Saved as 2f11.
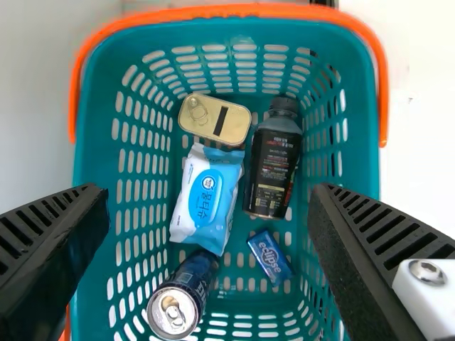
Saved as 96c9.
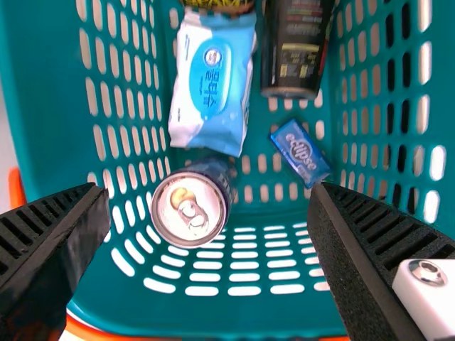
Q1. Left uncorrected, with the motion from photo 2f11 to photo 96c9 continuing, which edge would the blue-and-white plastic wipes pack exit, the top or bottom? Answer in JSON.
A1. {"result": "top"}

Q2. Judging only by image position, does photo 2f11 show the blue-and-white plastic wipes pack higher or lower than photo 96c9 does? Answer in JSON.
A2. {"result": "lower"}

